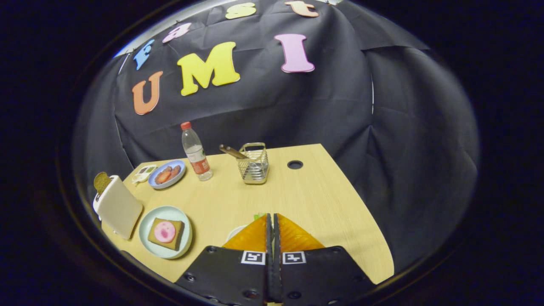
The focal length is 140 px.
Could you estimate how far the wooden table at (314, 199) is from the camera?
About 12.7in
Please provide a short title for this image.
Tabletop Food Scene Beneath Colourful Letters
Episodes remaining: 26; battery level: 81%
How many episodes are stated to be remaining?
26 episodes
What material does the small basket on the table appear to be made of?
Metal wire
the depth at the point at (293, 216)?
About 11.2in
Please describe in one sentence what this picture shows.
A fisheye view shows a light-coloured table holding two plates of food, a bottle with a red cap and a small basket, with colourful letters on a black backdrop behind it and a gripper in the foreground.
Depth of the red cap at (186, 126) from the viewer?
About 13.5in
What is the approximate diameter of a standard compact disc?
About 12 centimetres
